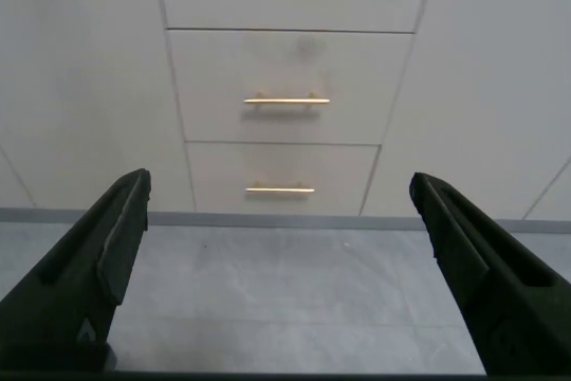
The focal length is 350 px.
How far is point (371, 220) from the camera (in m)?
0.904
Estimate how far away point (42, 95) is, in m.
0.649
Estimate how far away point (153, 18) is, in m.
0.542
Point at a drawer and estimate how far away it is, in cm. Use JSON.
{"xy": [288, 65], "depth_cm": 58.6}
